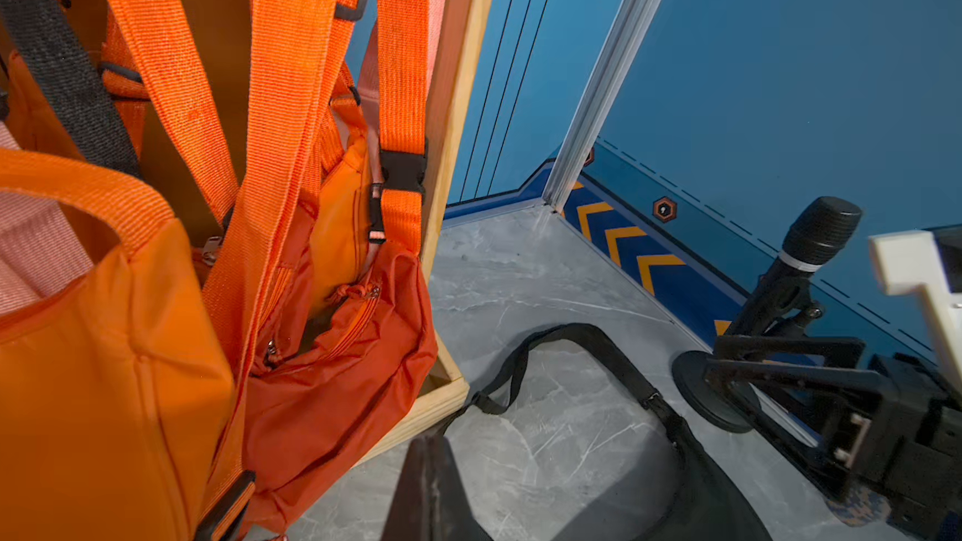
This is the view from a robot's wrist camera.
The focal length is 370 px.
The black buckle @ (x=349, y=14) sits 0.189 m from the camera.
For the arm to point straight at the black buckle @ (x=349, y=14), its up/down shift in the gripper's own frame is 0.101 m up.
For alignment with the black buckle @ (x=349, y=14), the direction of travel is left.
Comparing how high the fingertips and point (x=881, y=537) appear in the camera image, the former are higher.
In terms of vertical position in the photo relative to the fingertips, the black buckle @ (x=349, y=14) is further up.
